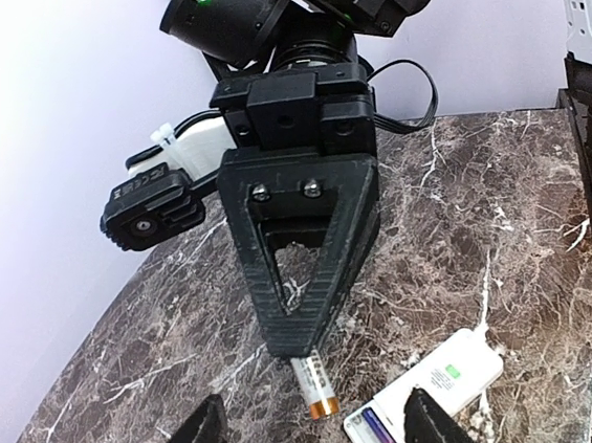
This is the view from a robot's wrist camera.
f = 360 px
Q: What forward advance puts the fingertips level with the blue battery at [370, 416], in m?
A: 0.111 m
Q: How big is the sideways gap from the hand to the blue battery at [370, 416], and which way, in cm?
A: right: 4.7 cm
